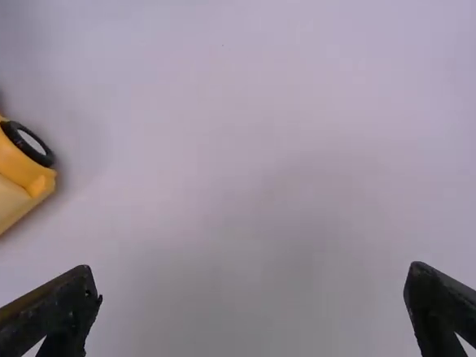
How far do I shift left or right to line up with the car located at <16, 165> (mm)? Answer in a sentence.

The sideways correction needed to align the end effector with the car located at <16, 165> is 99 mm to the left.

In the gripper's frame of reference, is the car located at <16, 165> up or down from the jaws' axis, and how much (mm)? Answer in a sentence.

In the end effector frame, the vertical misalignment between the approach axis and the car located at <16, 165> is 15 mm up.

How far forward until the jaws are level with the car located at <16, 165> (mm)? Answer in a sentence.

For the fingertips to be even with the car located at <16, 165>, the arm must advance 49 mm.

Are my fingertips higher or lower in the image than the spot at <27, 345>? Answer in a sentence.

In the image, the fingertips appear higher than the spot at <27, 345>.

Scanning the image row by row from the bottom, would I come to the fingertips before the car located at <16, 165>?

Yes.

